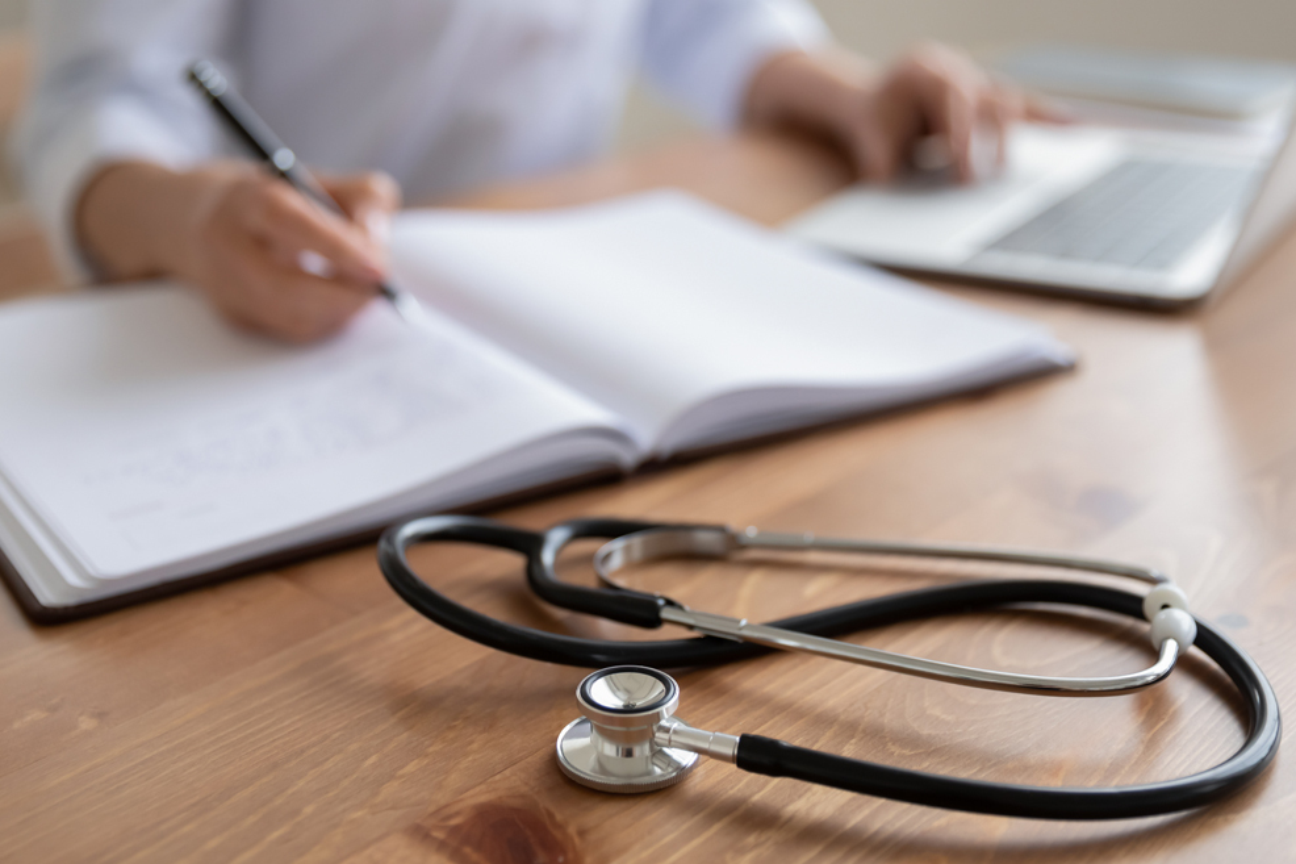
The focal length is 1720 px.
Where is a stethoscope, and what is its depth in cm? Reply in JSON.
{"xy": [674, 746], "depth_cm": 51.1}
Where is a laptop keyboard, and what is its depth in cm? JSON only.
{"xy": [1133, 215], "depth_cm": 92.4}
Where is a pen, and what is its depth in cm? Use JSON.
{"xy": [284, 163], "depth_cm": 76.6}
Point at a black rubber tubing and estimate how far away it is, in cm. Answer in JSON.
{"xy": [852, 622], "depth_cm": 57.0}
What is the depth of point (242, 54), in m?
1.060
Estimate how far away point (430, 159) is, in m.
1.158
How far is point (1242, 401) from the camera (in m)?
0.723
